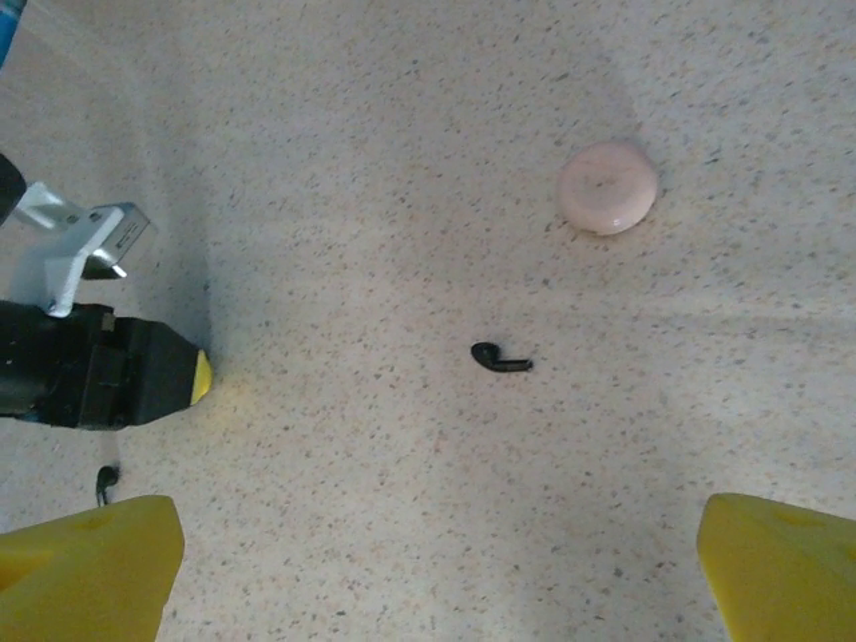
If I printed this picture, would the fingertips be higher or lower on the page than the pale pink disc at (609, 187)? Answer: lower
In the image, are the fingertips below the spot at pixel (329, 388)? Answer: yes
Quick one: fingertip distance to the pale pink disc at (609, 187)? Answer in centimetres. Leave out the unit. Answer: 21.4
